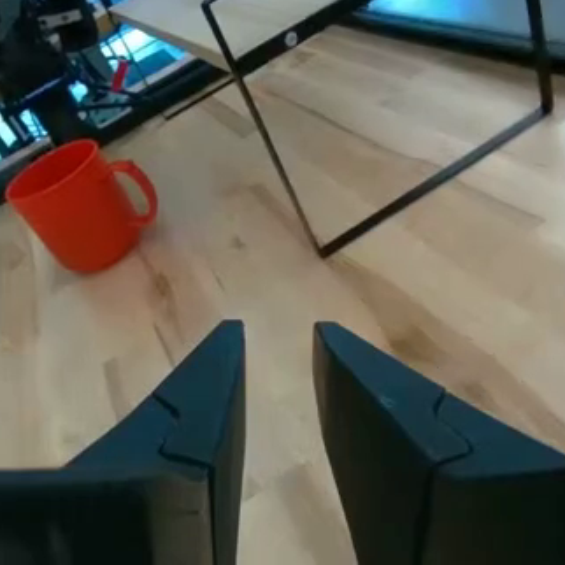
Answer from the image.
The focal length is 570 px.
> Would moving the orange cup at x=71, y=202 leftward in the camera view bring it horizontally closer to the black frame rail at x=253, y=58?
no
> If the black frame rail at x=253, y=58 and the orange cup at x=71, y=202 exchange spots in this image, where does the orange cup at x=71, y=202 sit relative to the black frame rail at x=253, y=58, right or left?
right
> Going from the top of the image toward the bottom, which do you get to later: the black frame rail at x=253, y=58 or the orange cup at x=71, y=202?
the orange cup
